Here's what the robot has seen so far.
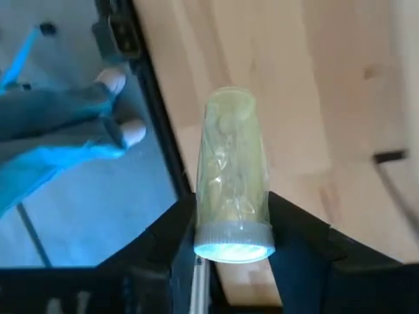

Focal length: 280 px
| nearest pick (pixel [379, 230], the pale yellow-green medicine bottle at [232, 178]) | The pale yellow-green medicine bottle at [232, 178]. |
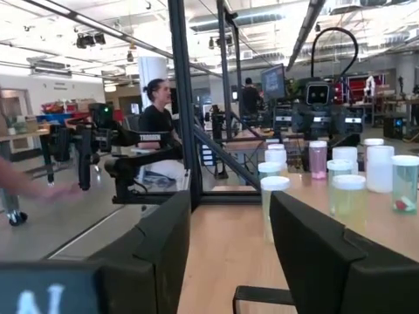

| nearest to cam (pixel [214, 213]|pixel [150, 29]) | Pixel [214, 213]. |
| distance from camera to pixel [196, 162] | 80.8 centimetres. |
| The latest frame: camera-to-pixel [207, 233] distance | 62.0 centimetres. |
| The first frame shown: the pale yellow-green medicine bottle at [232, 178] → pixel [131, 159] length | 141.6 centimetres. |
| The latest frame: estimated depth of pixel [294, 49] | 428.7 centimetres. |
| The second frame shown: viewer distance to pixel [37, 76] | 405.8 centimetres. |
